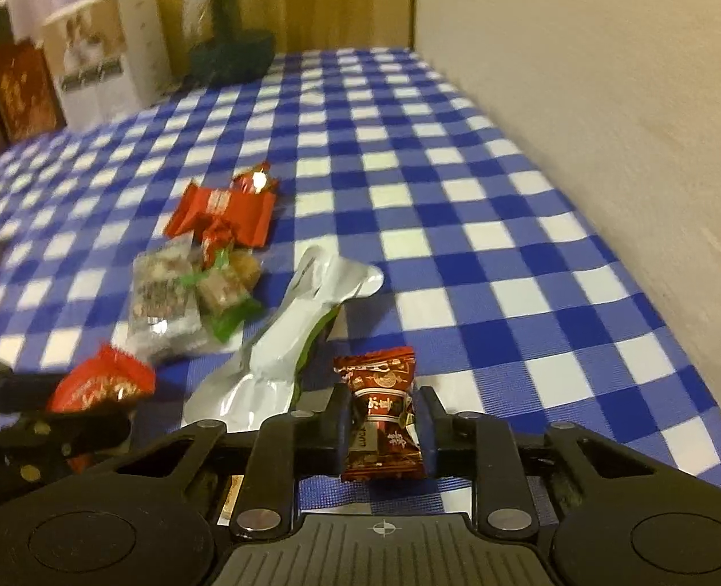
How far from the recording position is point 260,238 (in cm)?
26.5

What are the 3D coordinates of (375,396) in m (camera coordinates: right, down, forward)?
(0.005, 0.035, 0.141)

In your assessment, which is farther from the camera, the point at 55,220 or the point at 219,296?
the point at 55,220

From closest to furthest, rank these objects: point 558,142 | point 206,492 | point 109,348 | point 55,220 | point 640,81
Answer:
point 206,492
point 109,348
point 640,81
point 558,142
point 55,220

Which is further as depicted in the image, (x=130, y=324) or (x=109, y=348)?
(x=130, y=324)

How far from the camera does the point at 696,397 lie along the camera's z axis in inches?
6.50

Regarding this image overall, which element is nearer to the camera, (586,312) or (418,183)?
(586,312)

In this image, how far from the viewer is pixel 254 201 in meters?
0.28

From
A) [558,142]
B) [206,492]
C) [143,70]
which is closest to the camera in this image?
[206,492]

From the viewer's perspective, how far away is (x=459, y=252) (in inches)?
10.04

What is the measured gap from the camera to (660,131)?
18.7cm

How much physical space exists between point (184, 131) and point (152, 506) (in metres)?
0.45

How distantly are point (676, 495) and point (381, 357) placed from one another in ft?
0.38

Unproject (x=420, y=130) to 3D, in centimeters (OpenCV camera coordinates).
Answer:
(5.6, -15.4, 38.2)

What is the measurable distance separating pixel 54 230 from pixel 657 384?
1.496 feet

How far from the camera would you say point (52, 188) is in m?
0.37

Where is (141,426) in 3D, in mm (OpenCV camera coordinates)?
(-105, 63, 178)

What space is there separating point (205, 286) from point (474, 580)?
0.20 metres

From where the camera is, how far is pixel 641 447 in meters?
0.15

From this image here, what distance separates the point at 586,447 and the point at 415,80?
0.52 meters

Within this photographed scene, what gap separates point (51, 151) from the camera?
1.473 feet

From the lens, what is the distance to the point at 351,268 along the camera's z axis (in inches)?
8.43

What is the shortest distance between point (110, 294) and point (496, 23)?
41.1 cm
